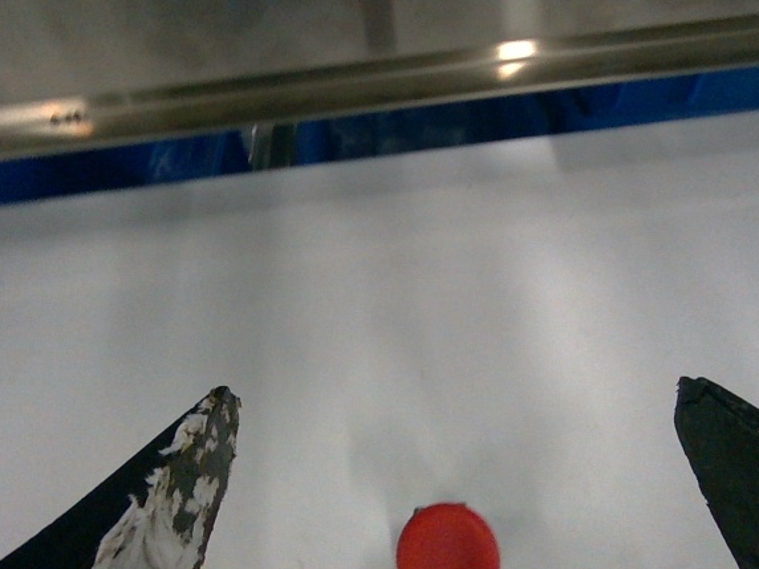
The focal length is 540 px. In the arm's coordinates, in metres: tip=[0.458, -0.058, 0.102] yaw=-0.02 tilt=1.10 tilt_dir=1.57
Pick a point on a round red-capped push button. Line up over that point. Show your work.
Round red-capped push button: at (446, 549)
Going straight down, the gripper lands at: (460, 507)
Gap right in the image ≈ -0.006 m
Gap up in the image ≈ -0.014 m
Image right, in the arm's axes = (cos(yaw), sin(yaw)) = (cos(-0.02), sin(-0.02)) = (1.000, -0.020)
Image up, in the arm's axes = (-sin(yaw), cos(yaw)) = (0.020, 1.000)
Move = gap right × image right + gap up × image up = -0.006 × (1.000, -0.020) + (-0.014) × (0.020, 1.000) = (-0.006, -0.014) m
Goal = tip + move = (0.458, -0.058) + (-0.006, -0.014) = (0.452, -0.072) m
Length of the move = √((-0.006)² + (-0.014)²) = 0.015 m
Lined up before the move (within 0.02 m)? 0.015 < 0.02, so yes
